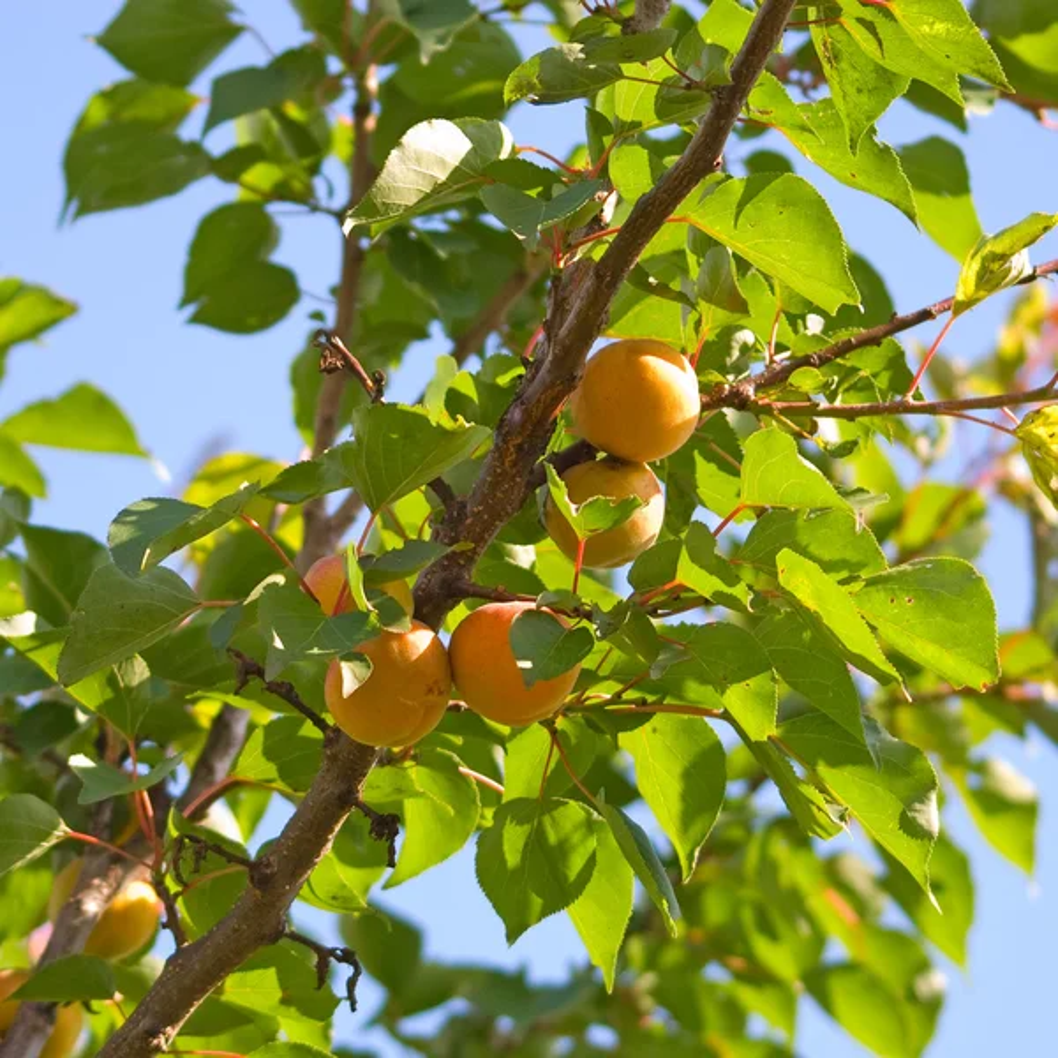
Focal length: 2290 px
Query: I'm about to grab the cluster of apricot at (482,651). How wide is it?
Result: 9.0 cm
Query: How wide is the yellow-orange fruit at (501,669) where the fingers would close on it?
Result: 4.1 cm
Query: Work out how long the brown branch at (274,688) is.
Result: 4.4 cm
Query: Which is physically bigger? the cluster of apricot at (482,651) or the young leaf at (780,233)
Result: The cluster of apricot
